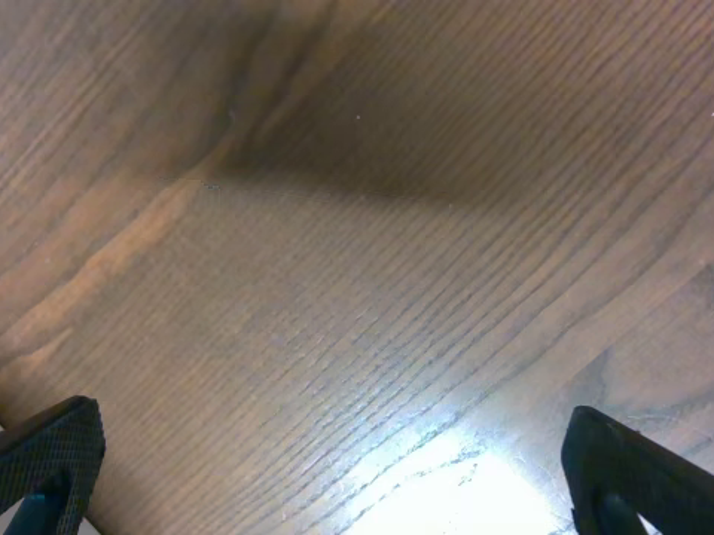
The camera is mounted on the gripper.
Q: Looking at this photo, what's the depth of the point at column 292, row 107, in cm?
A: 23.0 centimetres
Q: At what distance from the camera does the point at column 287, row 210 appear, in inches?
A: 9.1 inches
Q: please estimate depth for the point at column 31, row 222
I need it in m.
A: 0.243 metres
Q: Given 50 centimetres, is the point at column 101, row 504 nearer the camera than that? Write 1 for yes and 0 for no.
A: 1
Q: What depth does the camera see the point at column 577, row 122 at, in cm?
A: 22.0 centimetres
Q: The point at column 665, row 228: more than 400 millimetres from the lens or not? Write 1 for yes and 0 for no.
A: 0
